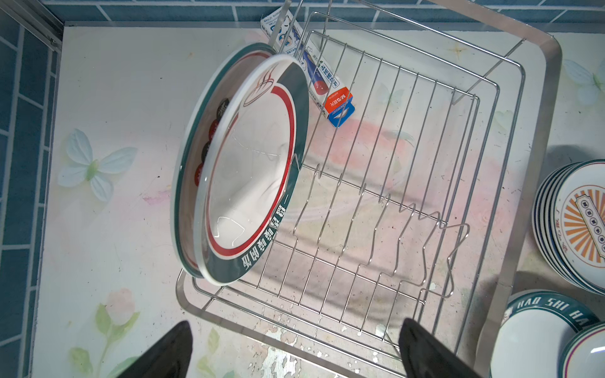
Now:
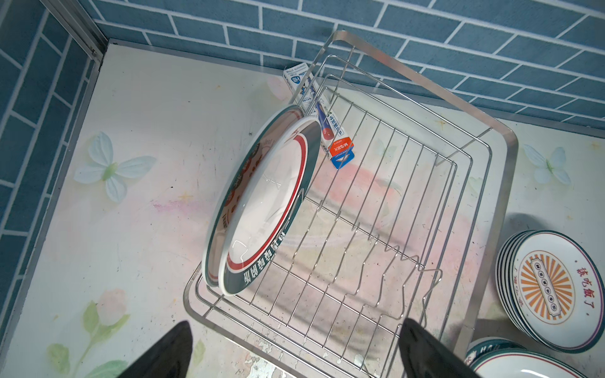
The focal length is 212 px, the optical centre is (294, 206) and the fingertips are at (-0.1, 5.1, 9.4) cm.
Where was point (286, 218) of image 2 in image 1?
[283, 192]
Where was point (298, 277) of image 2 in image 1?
[305, 253]
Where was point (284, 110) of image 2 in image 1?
[245, 48]
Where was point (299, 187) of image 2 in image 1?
[293, 153]
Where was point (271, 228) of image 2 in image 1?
[268, 205]
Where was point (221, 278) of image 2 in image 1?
[201, 271]
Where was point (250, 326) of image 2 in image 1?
[259, 312]
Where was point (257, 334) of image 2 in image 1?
[266, 320]
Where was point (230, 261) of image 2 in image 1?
[219, 247]
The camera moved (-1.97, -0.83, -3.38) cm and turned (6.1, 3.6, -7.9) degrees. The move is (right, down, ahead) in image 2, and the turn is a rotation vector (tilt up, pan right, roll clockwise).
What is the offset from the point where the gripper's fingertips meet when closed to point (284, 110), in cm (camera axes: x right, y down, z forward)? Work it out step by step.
In image 1: (245, 48)
Lens distortion: small
Without the rotation = (245, 48) rotated by (-6.1, -3.6, 7.9) degrees = (254, 73)
Parallax in y = 73 - 110 = -37 px
Pixels from centre = 73 - 206 = -133 px
Depth = (focal length * move down - pixels from centre * move ahead) / parallax = (212 * (-0.83) - (-133) * (-3.38)) / (-37) = (-175.96 - 449.54) / (-37) = -625.5 / (-37) = 16.9 cm
Right of the camera: about -0.8 cm
Down from the camera: about -7.2 cm
From the fingertips = (right, down, depth) - fingertips = (-0.8, -7.2, 16.9) - (-0.1, 5.1, 9.4) = (-0.7, -12.3, 7.5) cm
Would the fingertips close on that exact spot? no
